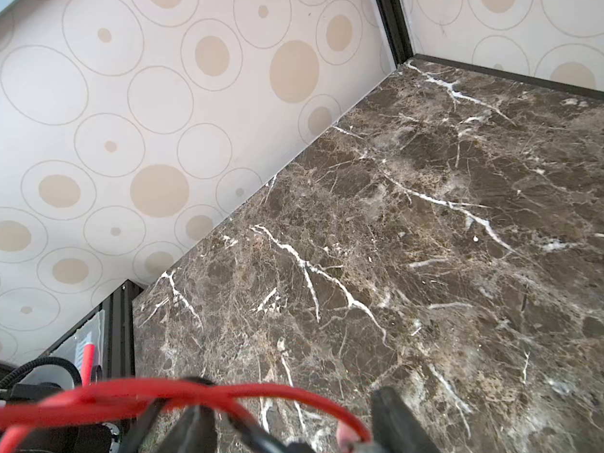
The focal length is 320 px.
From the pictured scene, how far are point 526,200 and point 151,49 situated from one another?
1.829 ft

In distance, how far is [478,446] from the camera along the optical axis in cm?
26.8

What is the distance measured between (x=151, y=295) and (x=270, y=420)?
0.356 metres

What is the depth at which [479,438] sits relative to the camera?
0.885 feet

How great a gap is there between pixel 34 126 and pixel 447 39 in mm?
693

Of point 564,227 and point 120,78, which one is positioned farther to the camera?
point 120,78

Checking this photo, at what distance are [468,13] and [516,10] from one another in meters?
0.079

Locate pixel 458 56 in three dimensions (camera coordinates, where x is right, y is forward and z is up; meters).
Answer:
(0.278, 0.579, 0.285)

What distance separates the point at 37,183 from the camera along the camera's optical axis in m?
0.521

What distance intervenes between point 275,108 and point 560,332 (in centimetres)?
54.2

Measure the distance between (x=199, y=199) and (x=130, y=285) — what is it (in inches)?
8.73

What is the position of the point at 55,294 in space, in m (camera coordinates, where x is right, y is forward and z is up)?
(-0.482, 0.626, -0.123)

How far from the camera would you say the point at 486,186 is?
1.295 feet

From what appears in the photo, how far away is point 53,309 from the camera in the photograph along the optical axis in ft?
2.096

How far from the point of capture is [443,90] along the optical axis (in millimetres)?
529

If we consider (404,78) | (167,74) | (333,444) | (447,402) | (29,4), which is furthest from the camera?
(404,78)

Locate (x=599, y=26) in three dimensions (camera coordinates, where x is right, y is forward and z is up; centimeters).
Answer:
(34.4, 37.8, 21.8)

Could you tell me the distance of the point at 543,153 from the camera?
0.384 metres

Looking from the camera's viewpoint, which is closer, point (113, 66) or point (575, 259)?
point (575, 259)

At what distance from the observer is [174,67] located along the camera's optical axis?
20.78 inches

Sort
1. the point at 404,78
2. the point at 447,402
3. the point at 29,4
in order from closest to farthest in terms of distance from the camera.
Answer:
1. the point at 447,402
2. the point at 29,4
3. the point at 404,78

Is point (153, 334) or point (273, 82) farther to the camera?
point (273, 82)

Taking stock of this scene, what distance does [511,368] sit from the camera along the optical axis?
28.6cm
